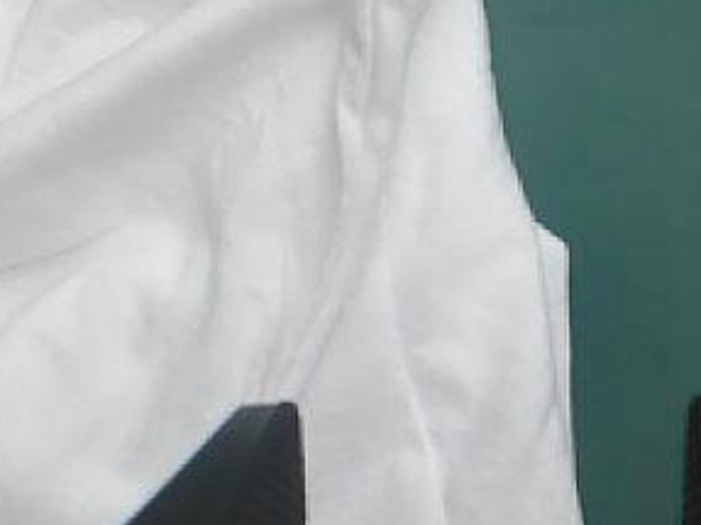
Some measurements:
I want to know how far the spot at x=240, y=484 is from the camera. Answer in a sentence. Measured from the camera, the spot at x=240, y=484 is 0.102 meters away.
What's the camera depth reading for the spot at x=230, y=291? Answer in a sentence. The camera is separated from the spot at x=230, y=291 by 0.304 meters.
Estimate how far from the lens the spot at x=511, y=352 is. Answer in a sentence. From the lens, the spot at x=511, y=352 is about 0.295 meters away.
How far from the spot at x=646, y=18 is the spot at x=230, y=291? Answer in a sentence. Measured point to point, the spot at x=230, y=291 and the spot at x=646, y=18 are 0.126 meters apart.
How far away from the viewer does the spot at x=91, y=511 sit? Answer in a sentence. The spot at x=91, y=511 lies at roughly 0.315 meters from the camera.
